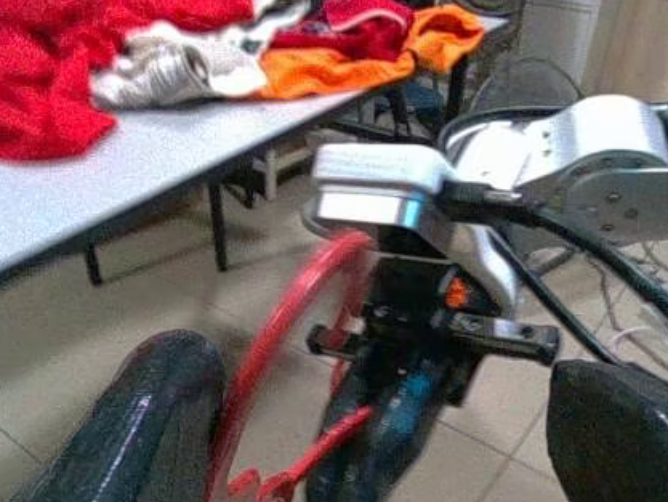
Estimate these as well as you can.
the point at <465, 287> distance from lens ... 9.6 inches.
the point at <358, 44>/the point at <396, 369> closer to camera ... The point at <396, 369>.
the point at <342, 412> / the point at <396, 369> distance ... 1.1 inches.
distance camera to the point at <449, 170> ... 8.0 inches.
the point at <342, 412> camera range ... 9.0 inches.
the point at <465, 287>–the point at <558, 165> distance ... 2.7 inches.
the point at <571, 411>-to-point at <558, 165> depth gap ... 6.8 inches.
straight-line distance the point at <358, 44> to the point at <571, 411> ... 30.9 inches.
